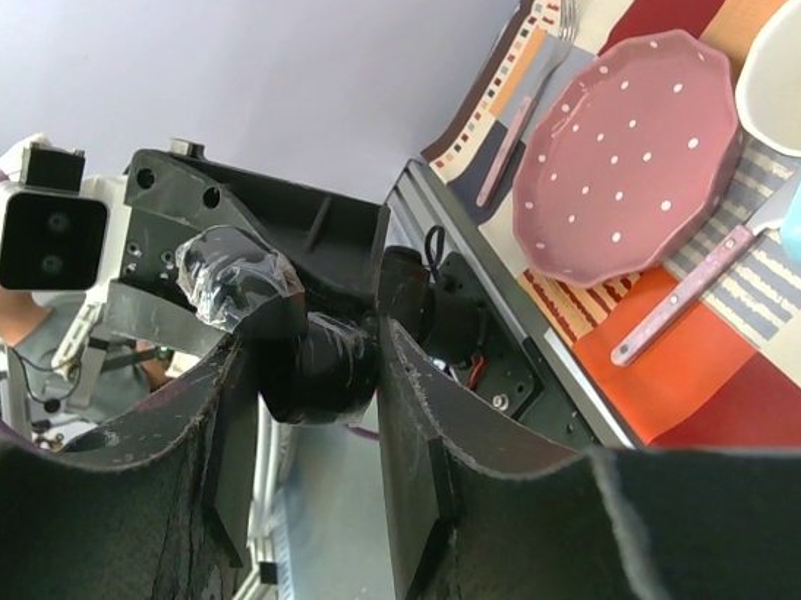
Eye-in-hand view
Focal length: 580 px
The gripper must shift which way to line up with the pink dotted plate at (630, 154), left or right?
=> right
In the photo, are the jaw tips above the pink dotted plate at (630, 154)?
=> no
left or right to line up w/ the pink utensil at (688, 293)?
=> right
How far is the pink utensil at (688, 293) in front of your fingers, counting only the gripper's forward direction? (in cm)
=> 12.5 centimeters
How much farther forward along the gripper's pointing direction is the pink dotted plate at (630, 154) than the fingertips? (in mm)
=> 246 millimeters
